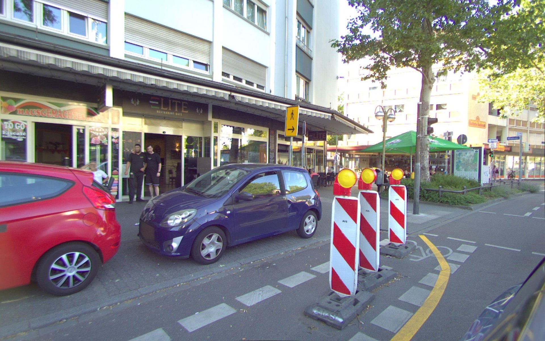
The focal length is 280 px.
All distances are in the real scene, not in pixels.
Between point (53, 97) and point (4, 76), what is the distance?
102cm

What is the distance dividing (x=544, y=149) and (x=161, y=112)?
41199 mm

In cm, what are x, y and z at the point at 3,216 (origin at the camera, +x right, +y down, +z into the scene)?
(-262, 47, 279)

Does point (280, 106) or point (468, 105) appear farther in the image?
point (468, 105)

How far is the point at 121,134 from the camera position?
8.77 m

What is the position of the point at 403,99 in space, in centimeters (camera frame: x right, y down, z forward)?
(1517, -729, 3168)

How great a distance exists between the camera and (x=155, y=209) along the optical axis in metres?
4.40

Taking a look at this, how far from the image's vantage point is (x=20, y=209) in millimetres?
2888

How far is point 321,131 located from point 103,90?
12306mm

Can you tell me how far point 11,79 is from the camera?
703 centimetres

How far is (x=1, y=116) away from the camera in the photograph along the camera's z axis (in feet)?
22.7

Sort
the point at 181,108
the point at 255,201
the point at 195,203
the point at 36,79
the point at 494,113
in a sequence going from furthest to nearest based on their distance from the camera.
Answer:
the point at 494,113 > the point at 181,108 > the point at 36,79 > the point at 255,201 > the point at 195,203

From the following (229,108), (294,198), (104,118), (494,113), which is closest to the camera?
(294,198)

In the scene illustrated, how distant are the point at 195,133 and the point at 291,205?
22.8 feet

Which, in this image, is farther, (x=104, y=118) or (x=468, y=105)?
(x=468, y=105)

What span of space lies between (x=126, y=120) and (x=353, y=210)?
7.99 meters

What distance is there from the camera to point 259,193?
5663 millimetres

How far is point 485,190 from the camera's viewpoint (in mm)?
12404

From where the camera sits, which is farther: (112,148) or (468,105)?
(468,105)

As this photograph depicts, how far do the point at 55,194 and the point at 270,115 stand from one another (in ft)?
35.7

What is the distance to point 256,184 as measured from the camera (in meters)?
6.75

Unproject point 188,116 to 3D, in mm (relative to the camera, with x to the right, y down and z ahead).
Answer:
(-2926, -1785, 10214)

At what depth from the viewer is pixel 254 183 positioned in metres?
6.01
